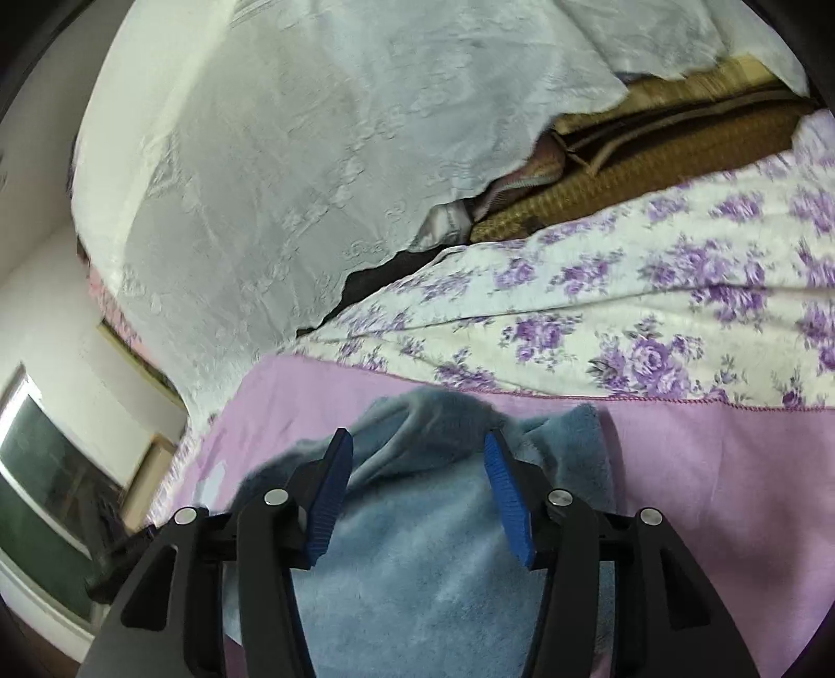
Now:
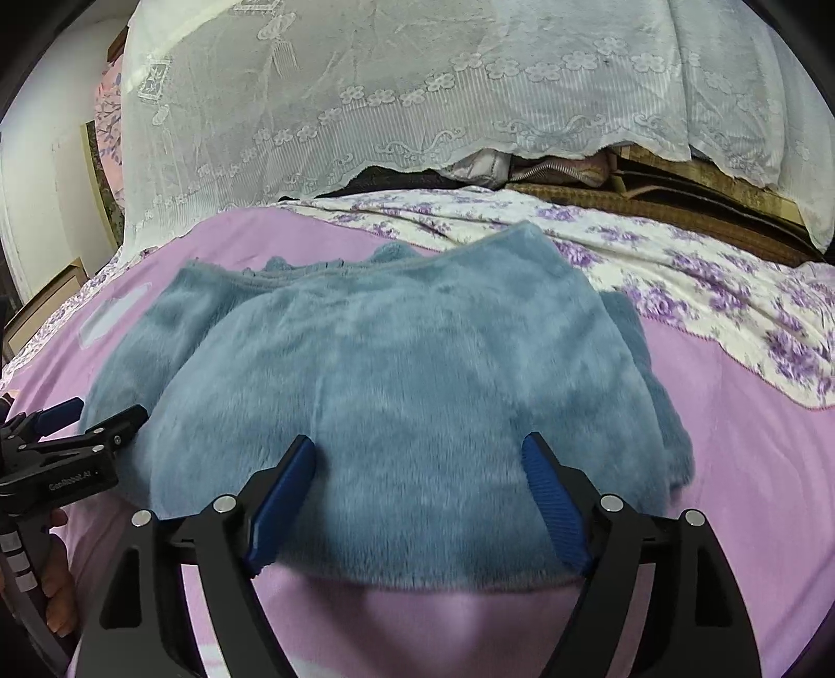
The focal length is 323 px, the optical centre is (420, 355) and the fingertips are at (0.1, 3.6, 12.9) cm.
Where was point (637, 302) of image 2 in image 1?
[622, 368]
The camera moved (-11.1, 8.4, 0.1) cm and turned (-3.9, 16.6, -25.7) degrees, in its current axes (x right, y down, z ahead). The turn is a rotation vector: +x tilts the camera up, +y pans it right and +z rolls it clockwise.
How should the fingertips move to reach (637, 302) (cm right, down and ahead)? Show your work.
In image 1: (622, 368)
Lens distortion: too large to triangulate
Depth by eye ≈ 21.5 cm
Right of the camera ≈ 17.5 cm
Down from the camera ≈ -4.3 cm
From the fingertips = (right, down, depth) - fingertips = (17.5, -4.3, 21.5) - (0.1, 3.6, 12.9) = (17.4, -7.9, 8.6) cm
Between the fingers? no
